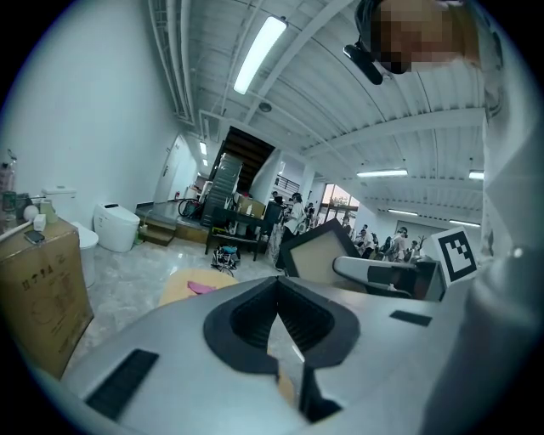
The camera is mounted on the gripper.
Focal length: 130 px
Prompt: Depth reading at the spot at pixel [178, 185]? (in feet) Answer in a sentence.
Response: I'd say 14.0 ft.

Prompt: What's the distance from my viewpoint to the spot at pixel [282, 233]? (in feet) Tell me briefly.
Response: Somewhere near 8.4 ft.

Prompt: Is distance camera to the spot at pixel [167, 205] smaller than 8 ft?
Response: no

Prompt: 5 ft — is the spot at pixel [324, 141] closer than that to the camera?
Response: no

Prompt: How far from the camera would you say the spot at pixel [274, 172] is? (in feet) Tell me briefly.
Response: 10.3 ft.

